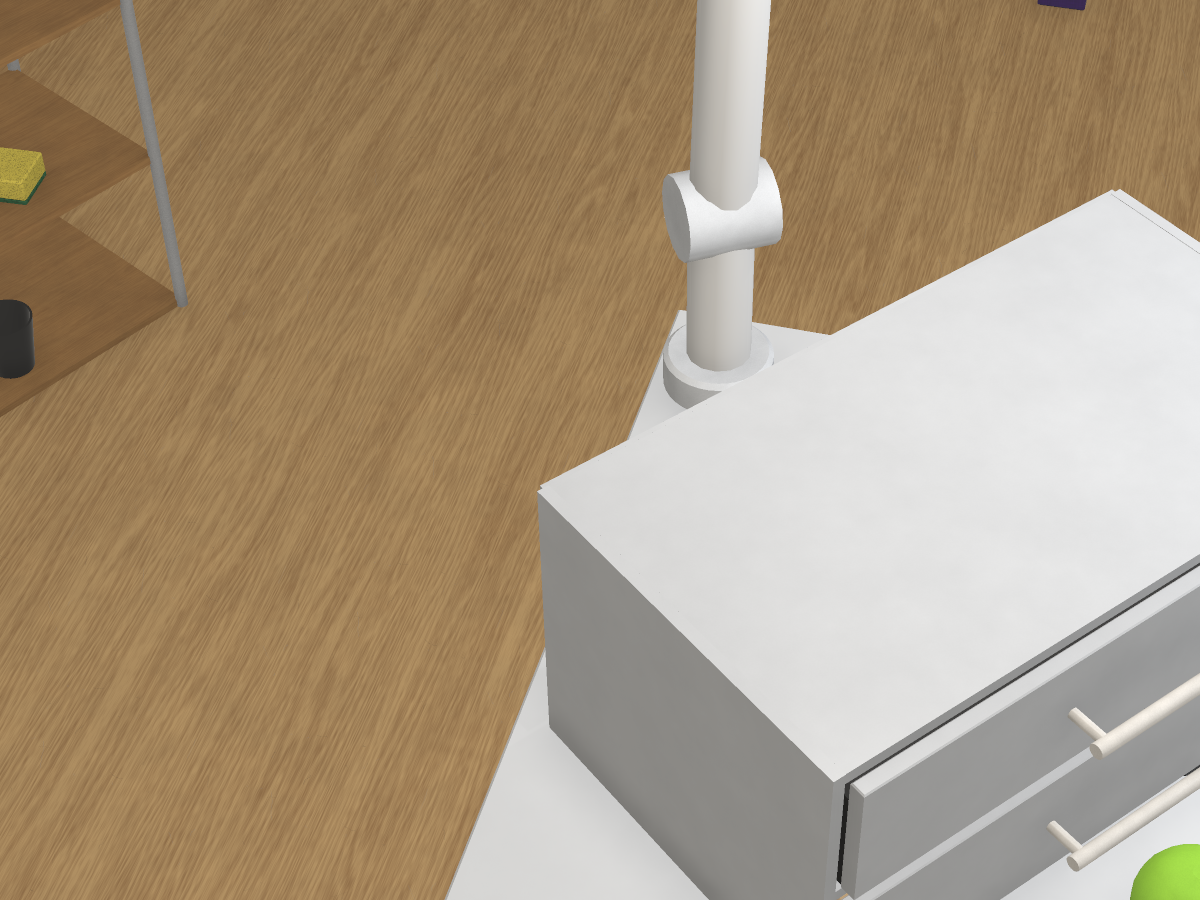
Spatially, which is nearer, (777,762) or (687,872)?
(777,762)

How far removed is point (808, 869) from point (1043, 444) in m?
0.32

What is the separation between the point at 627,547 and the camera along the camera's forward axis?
141.5 centimetres

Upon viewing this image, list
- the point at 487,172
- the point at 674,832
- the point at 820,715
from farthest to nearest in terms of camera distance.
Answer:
the point at 487,172 > the point at 674,832 > the point at 820,715

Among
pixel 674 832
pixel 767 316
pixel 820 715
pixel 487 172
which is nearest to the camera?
pixel 820 715

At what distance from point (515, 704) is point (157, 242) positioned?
1.00 m

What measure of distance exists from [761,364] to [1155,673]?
49.8cm

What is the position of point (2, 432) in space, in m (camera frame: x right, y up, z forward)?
(-0.768, 0.023, 2.965)

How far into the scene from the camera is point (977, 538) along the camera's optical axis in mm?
1415

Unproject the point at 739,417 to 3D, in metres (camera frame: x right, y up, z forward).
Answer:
(0.091, 0.021, 1.498)

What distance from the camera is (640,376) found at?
3.02 m

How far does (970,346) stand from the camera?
154.4 cm

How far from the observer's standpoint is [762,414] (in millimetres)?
1499

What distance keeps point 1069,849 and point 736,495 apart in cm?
30.7

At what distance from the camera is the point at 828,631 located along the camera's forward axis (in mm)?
1362

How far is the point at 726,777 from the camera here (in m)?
1.40

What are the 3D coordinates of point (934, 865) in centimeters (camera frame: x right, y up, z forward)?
(20.3, -25.2, 139.7)

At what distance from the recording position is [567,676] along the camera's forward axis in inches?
60.75

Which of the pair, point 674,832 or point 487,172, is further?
point 487,172

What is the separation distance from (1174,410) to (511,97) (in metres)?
2.11

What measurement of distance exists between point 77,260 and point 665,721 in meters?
1.97

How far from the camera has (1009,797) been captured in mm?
1407
